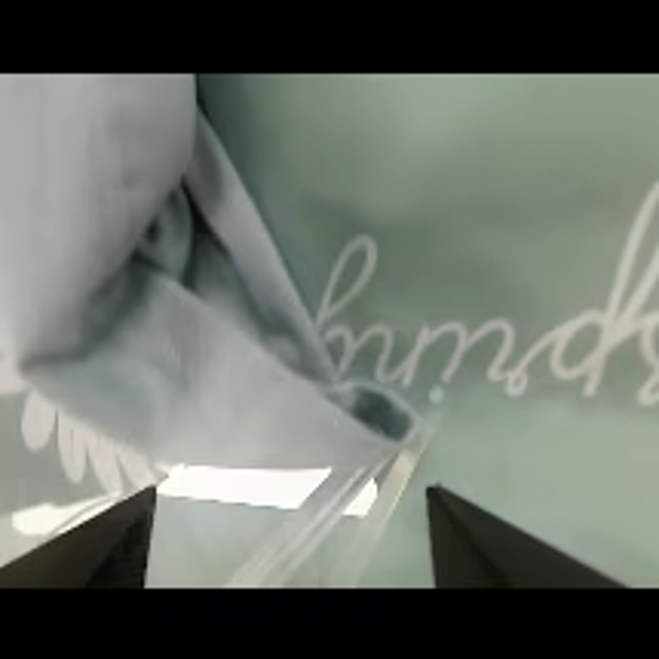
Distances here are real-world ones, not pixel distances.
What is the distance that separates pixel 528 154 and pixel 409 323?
4.9 centimetres

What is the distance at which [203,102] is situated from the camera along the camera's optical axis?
182 millimetres

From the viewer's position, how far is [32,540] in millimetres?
294

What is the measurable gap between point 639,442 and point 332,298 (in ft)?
0.264

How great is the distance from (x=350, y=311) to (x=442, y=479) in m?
0.054

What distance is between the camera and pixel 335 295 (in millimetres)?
185

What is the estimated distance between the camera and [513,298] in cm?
16.4

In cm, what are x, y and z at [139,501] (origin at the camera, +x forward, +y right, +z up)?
(17.6, -4.9, -4.4)

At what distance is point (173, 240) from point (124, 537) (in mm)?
80

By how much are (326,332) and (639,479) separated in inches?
3.31

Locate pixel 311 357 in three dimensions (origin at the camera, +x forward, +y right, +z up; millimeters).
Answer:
(194, -5, -8)

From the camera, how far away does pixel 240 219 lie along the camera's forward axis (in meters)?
0.187

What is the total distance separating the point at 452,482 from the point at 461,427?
19 mm

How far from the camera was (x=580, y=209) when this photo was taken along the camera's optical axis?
0.151 metres

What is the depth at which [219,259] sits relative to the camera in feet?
0.645

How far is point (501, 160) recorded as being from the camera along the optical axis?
0.506 feet

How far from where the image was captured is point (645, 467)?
0.546ft

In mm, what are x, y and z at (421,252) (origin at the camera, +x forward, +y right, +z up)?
(170, 22, 18)
